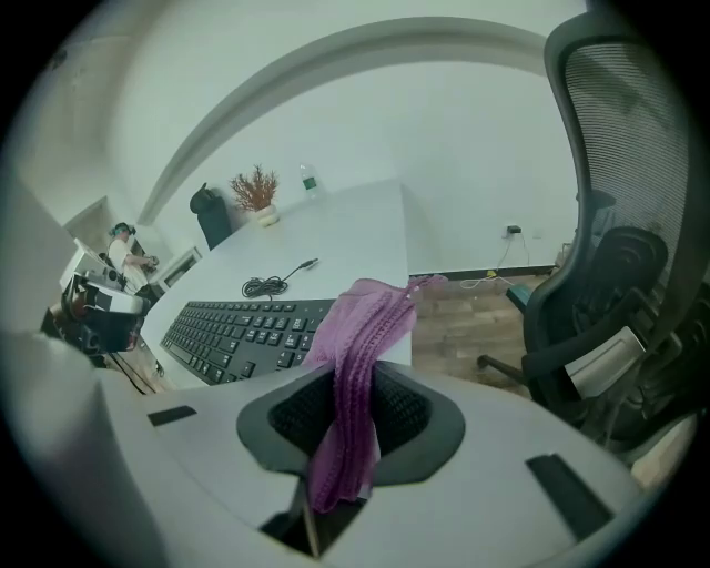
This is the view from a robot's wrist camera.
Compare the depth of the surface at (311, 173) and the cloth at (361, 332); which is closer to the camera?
the cloth at (361, 332)
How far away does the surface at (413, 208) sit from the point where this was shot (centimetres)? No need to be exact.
87 centimetres
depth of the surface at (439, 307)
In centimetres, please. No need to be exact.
103 centimetres
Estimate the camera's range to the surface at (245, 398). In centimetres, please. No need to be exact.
5 centimetres
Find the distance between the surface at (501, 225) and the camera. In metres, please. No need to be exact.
0.80 metres
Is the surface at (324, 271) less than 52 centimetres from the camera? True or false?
true
